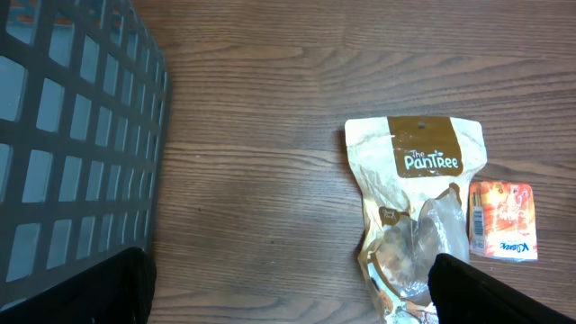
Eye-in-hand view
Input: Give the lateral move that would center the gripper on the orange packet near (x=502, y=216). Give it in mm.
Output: 214 to the right
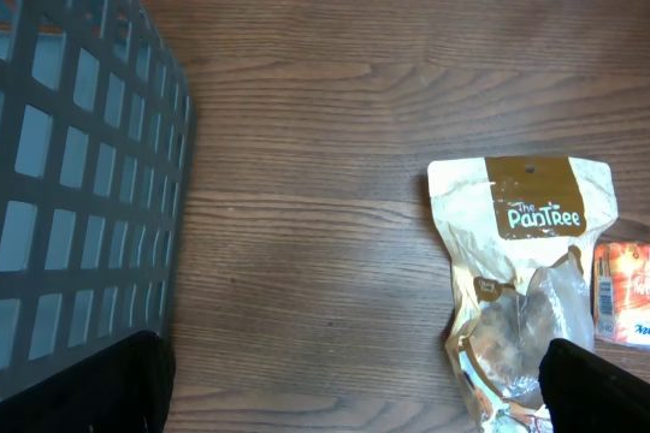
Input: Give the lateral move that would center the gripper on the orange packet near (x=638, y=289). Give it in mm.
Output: 214 to the right
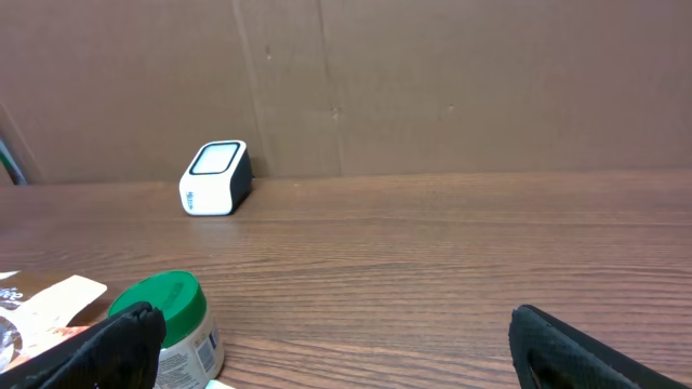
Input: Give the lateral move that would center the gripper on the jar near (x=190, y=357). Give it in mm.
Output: 116 to the left
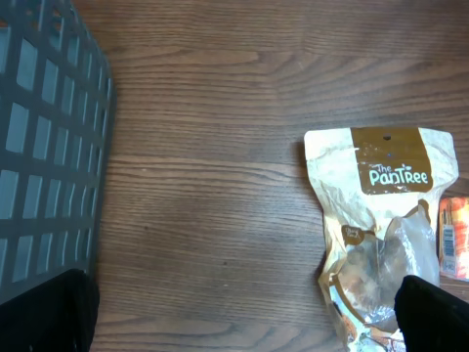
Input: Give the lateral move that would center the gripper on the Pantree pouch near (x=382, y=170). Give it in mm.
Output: 123 to the right
